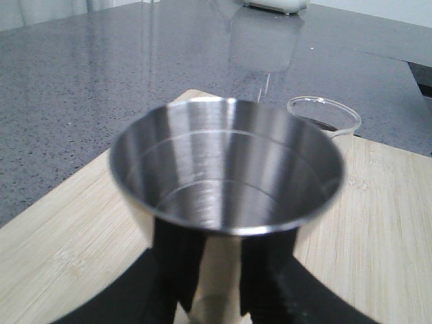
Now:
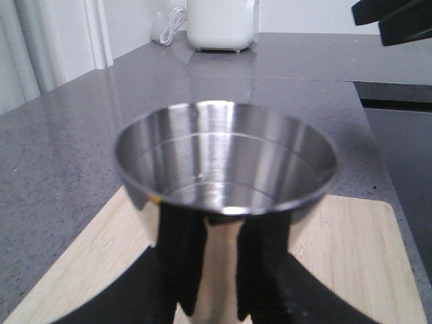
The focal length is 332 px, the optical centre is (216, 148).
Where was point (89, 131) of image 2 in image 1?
[136, 52]
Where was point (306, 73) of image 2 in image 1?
[357, 46]
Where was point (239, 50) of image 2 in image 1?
[288, 12]
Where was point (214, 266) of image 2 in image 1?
moved
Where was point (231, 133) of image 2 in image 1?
moved
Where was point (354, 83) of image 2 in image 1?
[408, 63]
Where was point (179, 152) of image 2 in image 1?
moved
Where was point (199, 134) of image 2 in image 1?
moved
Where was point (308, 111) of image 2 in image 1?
[361, 77]
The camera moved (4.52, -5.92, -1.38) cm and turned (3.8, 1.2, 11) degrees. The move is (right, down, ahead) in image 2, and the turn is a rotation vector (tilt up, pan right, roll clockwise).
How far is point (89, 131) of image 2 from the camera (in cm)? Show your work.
Match in image 1: (136, 52)
Lens distortion: small
With the camera's turn undone = (136, 52) rotated by (-3.8, -1.2, -11) degrees = (115, 92)
Shift in y = 92 - 131 = -39 px
Pixels from centre = 92 - 148 = -56 px
Depth = (focal length * move down - pixels from centre * move ahead) / shift = (332 * (-5.92) - (-56) * (-1.38)) / (-39) = (-1965.44 - 77.28) / (-39) = -2042.72 / (-39) = 52.4 cm
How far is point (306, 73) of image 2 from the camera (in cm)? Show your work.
Match in image 1: (357, 46)
Lens distortion: small
With the camera's turn undone = (357, 46) rotated by (-3.8, -1.2, -11) degrees = (327, 47)
Shift in y = 47 - 73 = -26 px
Pixels from centre = 47 - 148 = -101 px
Depth = (focal length * move down - pixels from centre * move ahead) / shift = (332 * (-5.92) - (-101) * (-1.38)) / (-26) = (-1965.44 - 139.38) / (-26) = -2104.82 / (-26) = 81.0 cm
